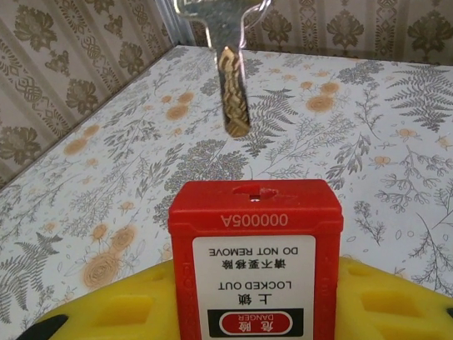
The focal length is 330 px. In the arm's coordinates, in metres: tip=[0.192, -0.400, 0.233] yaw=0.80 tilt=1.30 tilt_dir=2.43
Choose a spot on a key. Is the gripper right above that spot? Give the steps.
Key: at (230, 57)
Spot straight below the gripper: (255, 275)
Offset right in the image ≈ 0.004 m
Offset up in the image ≈ 0.032 m
Image right, in the arm's axes = (cos(yaw), sin(yaw)) = (cos(0.80), sin(0.80)) = (0.697, 0.717)
Image up, in the arm's axes = (-sin(yaw), cos(yaw)) = (-0.717, 0.697)
Move = offset right × image right + offset up × image up = 0.004 × (0.697, 0.717) + 0.032 × (-0.717, 0.697) = (-0.020, 0.025) m
Goal = tip + move = (0.192, -0.400) + (-0.020, 0.025) = (0.172, -0.375) m
Length of the move = √((-0.020)² + 0.025²) = 0.032 m
Lined up (within 0.02 m)? 0.032 ≥ 0.02, so no
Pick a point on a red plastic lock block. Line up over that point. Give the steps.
Red plastic lock block: at (255, 241)
Spot straight below the gripper: (255, 275)
Offset right in the image ≈ 0.005 m
Offset up in the image ≈ -0.005 m (measured in the arm's xy plane; from this camera angle, the point appears above the landing spot)
Image right, in the arm's axes = (cos(yaw), sin(yaw)) = (cos(0.80), sin(0.80)) = (0.697, 0.717)
Image up, in the arm's axes = (-sin(yaw), cos(yaw)) = (-0.717, 0.697)
Move = offset right × image right + offset up × image up = 0.005 × (0.697, 0.717) + (-0.005) × (-0.717, 0.697) = (0.007, 0.000) m
Goal = tip + move = (0.192, -0.400) + (0.007, 0.000) = (0.199, -0.400) m
Length of the move = √(0.007² + 0.000²) = 0.007 m
Already lined up (within 0.02 m)? 0.007 < 0.02, so yes
